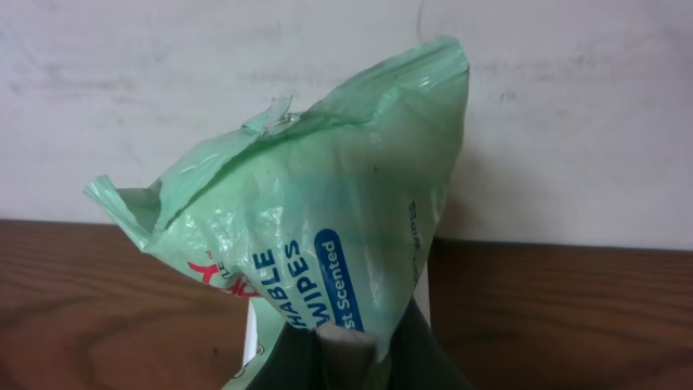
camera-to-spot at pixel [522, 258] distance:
25.1 cm
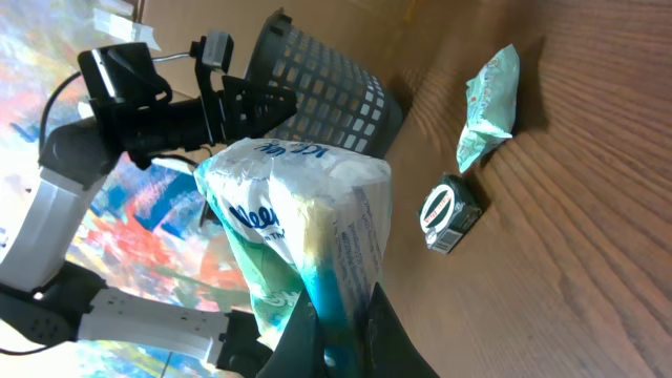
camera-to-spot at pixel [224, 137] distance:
37.6 cm
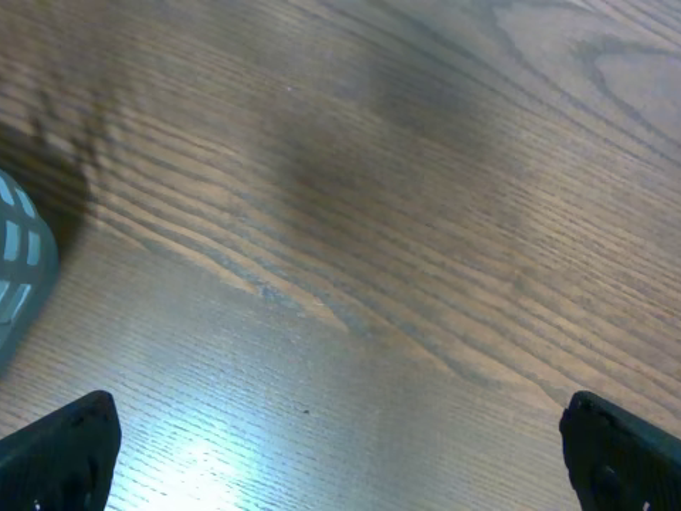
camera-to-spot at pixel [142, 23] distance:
30.5 cm
